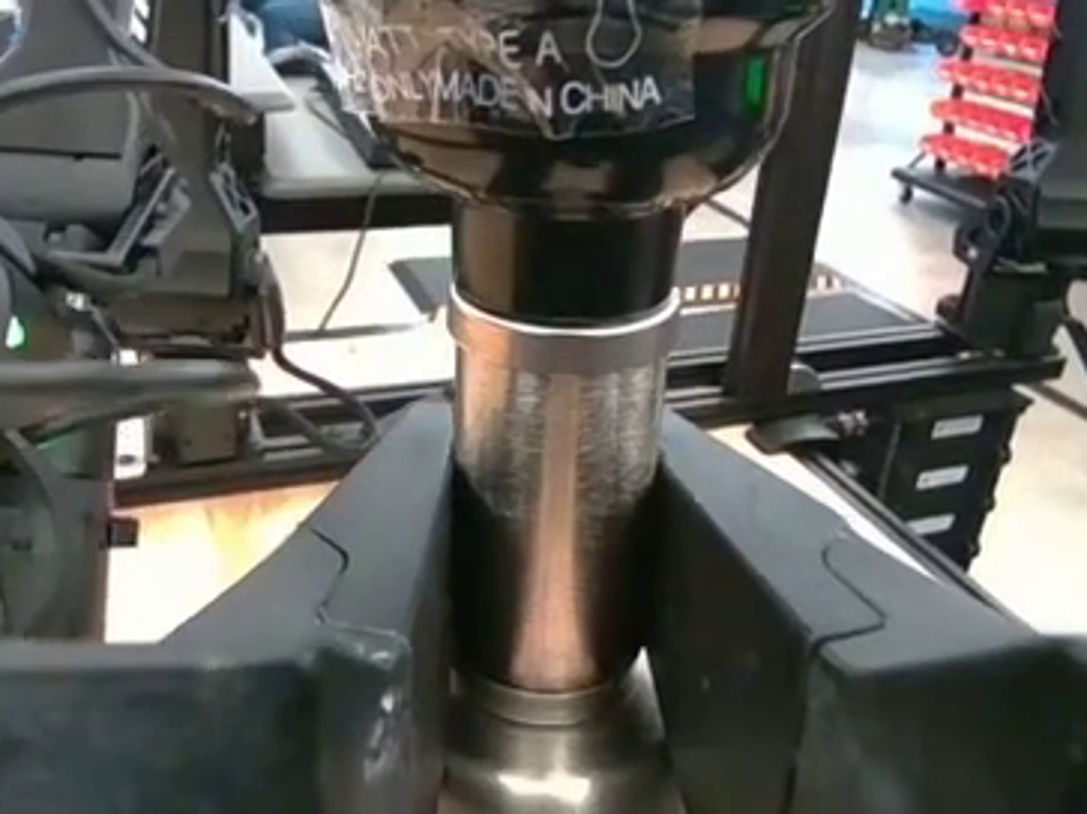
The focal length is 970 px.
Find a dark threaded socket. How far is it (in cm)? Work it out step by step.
Position in the image: (564, 273)
Edges: (455, 263), (670, 269)
Size in pixels = √((670 − 455)² + (269 − 263)²) = 215 px
Physical size ≈ 1.7 cm
Distance from the camera = focal length × physical size ÷ size in pixels = 970 × 1.7 ÷ 215 = 7.7 cm
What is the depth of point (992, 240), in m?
0.658
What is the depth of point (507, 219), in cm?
7.5
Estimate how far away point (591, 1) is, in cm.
6.4
